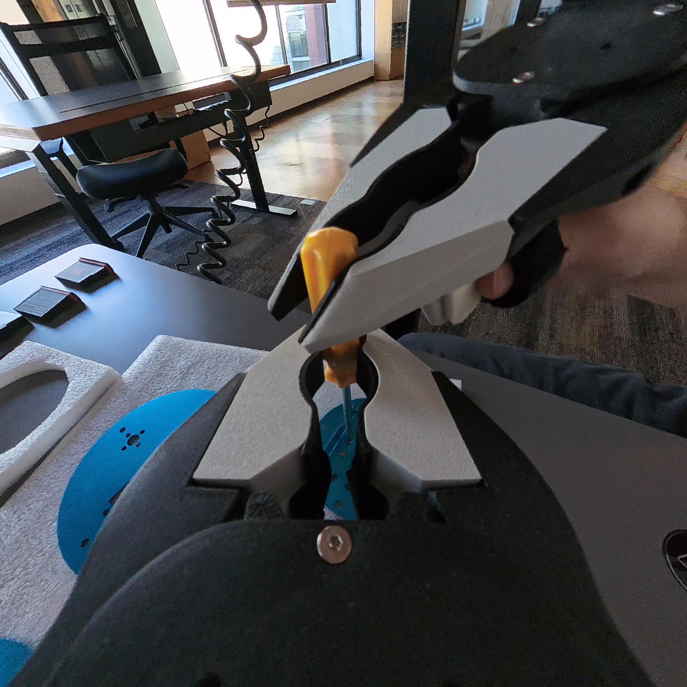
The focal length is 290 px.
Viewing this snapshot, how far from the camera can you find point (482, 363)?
410 millimetres

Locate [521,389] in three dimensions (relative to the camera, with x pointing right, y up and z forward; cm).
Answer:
(13.2, -3.4, 21.3)

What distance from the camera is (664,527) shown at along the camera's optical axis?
153 millimetres

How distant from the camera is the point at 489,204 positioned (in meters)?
0.08

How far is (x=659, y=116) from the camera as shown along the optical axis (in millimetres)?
75

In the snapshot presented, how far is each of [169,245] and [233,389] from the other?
2198 mm

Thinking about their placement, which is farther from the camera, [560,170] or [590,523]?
[590,523]

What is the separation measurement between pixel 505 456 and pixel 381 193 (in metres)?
0.09

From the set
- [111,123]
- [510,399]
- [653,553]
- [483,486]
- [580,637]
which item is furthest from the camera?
[111,123]

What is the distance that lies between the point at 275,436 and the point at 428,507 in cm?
3.9

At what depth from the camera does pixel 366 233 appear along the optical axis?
0.354ft

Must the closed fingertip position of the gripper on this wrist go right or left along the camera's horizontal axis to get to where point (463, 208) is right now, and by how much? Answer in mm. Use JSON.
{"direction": "right", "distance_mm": 34}

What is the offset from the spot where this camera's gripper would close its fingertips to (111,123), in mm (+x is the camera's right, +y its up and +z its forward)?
(-767, 714, 802)

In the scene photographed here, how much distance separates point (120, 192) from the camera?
4.689 ft

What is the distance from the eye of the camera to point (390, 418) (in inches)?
3.11

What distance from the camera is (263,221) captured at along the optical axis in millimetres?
2005

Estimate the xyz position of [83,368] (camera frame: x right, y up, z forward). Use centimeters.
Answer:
(-22.2, -2.1, 24.7)

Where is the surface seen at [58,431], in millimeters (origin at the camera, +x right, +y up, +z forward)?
(-212, -65, 214)

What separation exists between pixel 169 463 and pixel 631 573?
0.21 m

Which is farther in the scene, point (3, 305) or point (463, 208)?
point (3, 305)

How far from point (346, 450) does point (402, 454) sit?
0.13m

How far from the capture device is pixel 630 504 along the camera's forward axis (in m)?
0.16

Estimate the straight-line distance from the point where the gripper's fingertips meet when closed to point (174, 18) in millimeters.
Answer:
4578

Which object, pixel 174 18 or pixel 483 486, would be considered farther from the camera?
pixel 174 18

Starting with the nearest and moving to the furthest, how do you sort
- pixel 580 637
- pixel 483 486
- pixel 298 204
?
pixel 580 637, pixel 483 486, pixel 298 204

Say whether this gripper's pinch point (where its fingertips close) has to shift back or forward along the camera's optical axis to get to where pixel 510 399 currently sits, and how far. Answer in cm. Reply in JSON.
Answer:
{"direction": "forward", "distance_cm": 5.6}

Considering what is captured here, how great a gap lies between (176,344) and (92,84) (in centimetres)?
218.5
